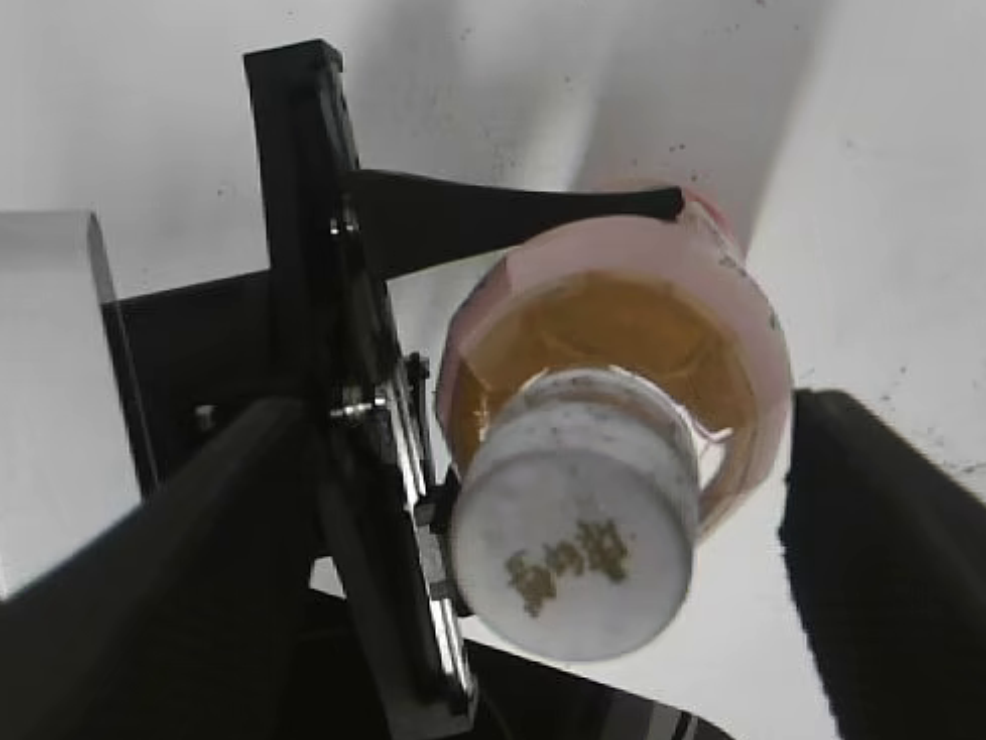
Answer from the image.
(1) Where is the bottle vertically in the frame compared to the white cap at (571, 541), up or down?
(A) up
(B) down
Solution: (A) up
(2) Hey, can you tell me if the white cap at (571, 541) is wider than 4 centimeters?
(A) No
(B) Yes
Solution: (A) No
